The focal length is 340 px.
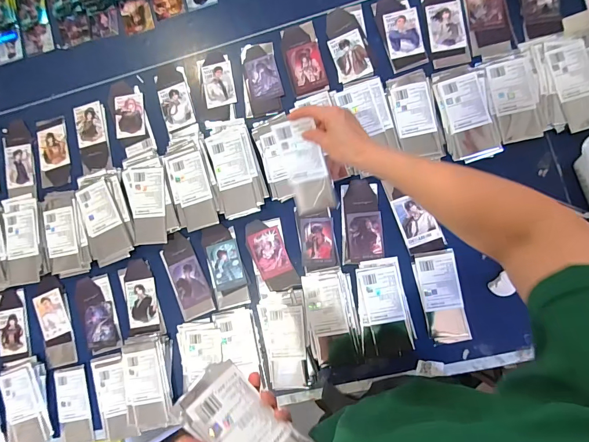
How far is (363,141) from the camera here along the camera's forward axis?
1.489ft

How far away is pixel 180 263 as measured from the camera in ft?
2.368

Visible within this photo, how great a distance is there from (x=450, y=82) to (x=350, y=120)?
0.310 meters

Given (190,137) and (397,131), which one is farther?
(190,137)

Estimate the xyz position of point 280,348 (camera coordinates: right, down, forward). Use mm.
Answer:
(-26, 245, 660)

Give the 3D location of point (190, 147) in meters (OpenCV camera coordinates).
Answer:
(-0.215, -0.153, 0.711)

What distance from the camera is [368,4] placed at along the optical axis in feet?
2.346

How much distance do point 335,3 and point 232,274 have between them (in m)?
0.640

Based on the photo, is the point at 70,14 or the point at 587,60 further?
the point at 70,14

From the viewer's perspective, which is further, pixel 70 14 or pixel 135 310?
pixel 70 14

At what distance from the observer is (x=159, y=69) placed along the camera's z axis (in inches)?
30.50

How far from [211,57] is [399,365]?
74.6cm

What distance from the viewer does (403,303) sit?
0.642 m

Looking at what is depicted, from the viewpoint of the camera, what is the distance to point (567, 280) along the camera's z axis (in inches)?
9.85

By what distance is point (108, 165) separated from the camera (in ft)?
2.531

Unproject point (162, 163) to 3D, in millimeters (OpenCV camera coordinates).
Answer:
(-277, -119, 719)

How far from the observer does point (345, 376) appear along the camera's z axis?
2.149 feet

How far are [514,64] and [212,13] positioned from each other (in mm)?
645

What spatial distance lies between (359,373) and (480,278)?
0.285 metres

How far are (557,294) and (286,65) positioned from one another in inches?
25.62

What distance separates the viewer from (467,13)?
2.236ft
